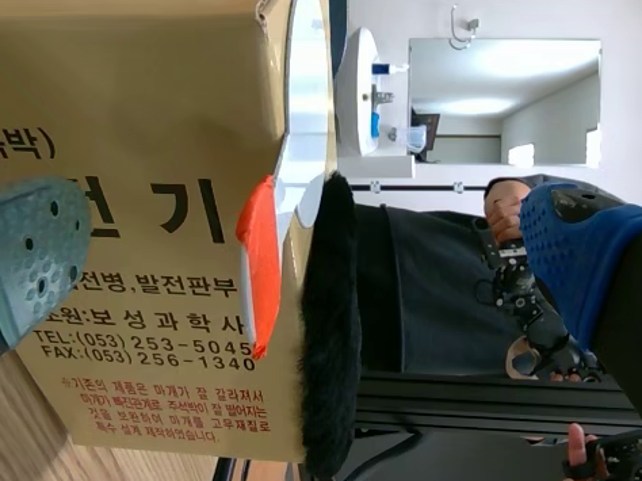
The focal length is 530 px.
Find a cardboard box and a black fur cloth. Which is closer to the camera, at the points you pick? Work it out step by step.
Cardboard box: pixel (104, 53), depth ≈ 10.9 cm
Black fur cloth: pixel (329, 304), depth ≈ 15.9 cm
Comparison: 10.9 < 15.9
Closer: cardboard box
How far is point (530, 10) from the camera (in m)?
2.60
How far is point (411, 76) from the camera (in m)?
3.02
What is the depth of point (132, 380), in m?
0.18
